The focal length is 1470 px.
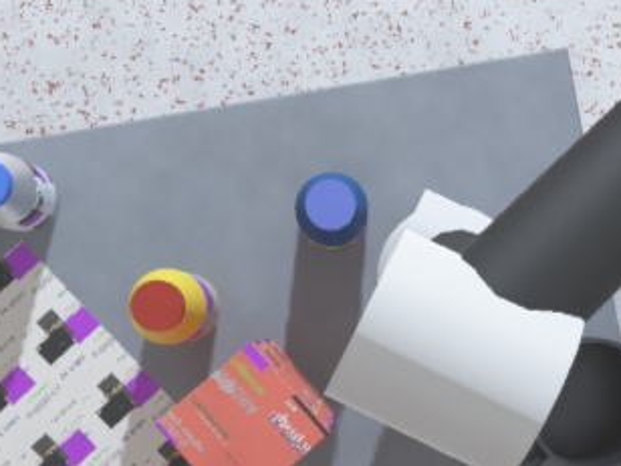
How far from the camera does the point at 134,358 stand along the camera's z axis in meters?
0.996

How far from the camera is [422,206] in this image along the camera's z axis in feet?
2.783

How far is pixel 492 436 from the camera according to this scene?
541 millimetres

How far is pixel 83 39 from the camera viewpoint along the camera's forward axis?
5.869 feet

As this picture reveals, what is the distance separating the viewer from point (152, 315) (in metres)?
0.860

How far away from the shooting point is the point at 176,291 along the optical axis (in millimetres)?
860

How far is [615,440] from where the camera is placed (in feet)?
3.133
